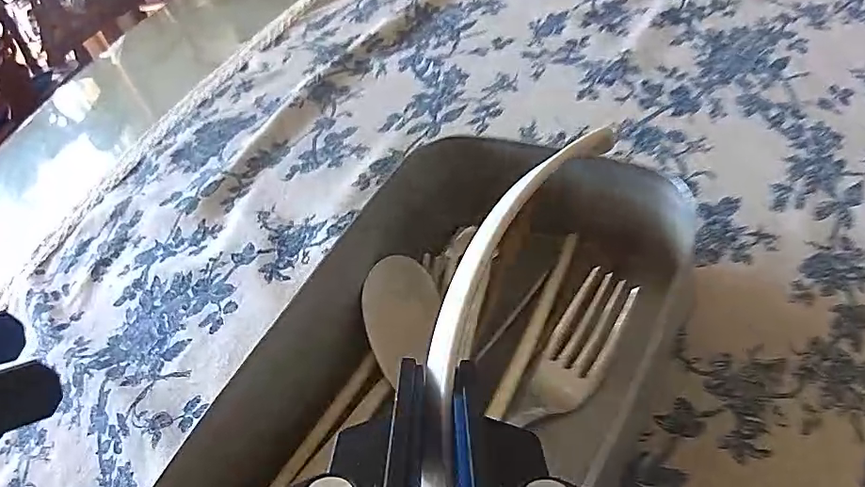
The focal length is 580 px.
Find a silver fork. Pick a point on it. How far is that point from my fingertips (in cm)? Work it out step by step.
Where the fingertips would meet: at (441, 397), depth ≈ 12.9 cm
Silver fork: at (588, 331), depth ≈ 21.5 cm
Ahead = object depth - fingertip depth = 21.5 - 12.9 = 8.6 cm
Right of the fingertips ≈ 5.7 cm
Down from the fingertips ≈ -0.1 cm
Distance = sqrt(ahead^2 + right^2 + down^2) = sqrt(8.6^2 + 5.7^2 + (-0.1)^2) = 10.3 cm
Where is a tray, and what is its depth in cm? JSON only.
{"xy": [630, 216], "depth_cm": 21.9}
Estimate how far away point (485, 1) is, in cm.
44.9
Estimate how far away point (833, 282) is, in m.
0.201
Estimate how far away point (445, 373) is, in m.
0.116
